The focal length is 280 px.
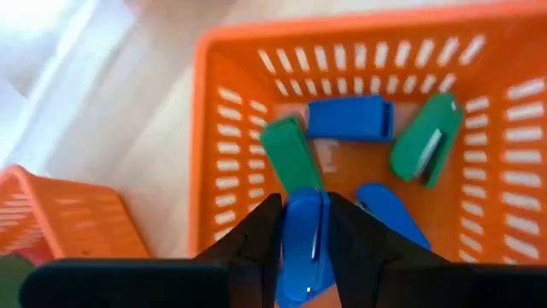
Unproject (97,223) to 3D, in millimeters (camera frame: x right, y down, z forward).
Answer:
(-93, 35, 143)

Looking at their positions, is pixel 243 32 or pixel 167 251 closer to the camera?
pixel 243 32

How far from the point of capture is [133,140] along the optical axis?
174mm

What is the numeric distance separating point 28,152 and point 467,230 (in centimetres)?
27.7

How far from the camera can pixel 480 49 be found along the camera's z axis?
0.301 ft

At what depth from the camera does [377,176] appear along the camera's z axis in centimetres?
13.5

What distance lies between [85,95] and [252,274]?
19.6cm

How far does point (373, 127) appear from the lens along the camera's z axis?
116mm

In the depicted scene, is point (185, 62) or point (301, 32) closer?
point (301, 32)

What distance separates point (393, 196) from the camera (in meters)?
0.114

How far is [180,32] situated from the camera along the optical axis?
0.164m

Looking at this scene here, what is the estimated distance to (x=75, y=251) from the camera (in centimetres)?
12.2

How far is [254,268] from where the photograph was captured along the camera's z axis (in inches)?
1.83

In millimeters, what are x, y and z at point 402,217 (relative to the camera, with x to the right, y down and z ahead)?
(51, 24, 111)

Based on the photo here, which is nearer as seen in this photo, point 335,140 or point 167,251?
point 335,140

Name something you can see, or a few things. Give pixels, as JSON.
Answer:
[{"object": "orange basket", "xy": [224, 154]}]

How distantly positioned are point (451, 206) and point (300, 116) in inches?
3.28

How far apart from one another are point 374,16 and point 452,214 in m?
0.097
